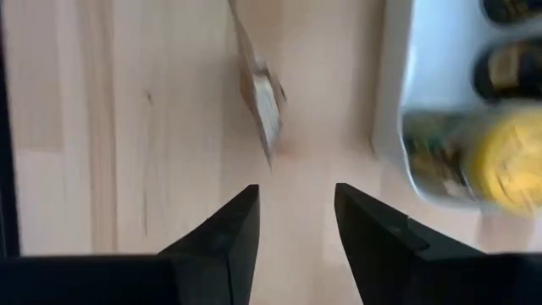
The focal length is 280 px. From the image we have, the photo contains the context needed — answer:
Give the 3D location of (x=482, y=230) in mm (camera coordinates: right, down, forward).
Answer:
(187, 70, 242)

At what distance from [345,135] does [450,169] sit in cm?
9.4

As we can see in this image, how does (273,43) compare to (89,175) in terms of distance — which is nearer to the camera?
(273,43)

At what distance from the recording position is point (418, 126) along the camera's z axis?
19.0 centimetres

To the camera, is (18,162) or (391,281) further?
(18,162)

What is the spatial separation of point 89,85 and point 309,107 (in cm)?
18.8

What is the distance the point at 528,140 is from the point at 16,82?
0.355m

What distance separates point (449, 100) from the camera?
22.3cm

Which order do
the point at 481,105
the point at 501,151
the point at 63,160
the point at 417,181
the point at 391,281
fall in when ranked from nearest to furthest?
the point at 391,281
the point at 501,151
the point at 417,181
the point at 481,105
the point at 63,160

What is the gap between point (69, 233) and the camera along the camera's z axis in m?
0.254

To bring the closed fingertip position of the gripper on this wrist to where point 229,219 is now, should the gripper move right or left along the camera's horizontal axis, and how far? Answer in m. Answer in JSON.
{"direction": "left", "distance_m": 0.022}

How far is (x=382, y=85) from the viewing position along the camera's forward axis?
21.5 centimetres

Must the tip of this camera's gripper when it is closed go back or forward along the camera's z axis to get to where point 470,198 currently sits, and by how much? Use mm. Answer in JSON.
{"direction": "forward", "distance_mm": 33}

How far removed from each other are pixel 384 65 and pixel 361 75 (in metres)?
0.019

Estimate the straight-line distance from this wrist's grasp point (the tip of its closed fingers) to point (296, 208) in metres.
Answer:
0.139

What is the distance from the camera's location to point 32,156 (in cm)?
24.4

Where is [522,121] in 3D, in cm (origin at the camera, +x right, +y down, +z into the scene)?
(11.0, -1.3, 12.0)

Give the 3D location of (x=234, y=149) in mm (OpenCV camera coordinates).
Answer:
(-32, -2, 238)

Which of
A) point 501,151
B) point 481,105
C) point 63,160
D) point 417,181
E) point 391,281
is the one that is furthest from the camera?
point 63,160

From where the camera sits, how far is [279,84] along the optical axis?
0.749 ft

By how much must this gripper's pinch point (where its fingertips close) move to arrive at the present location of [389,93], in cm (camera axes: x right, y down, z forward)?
(7.4, -6.1, 8.9)

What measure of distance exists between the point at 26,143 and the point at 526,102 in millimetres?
401

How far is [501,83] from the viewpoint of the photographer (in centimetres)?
19.7

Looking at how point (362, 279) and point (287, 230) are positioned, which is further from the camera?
point (287, 230)

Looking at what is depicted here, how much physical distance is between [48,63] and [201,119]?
5.44 inches

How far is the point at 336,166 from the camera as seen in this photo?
0.779 feet

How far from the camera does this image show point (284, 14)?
220 mm
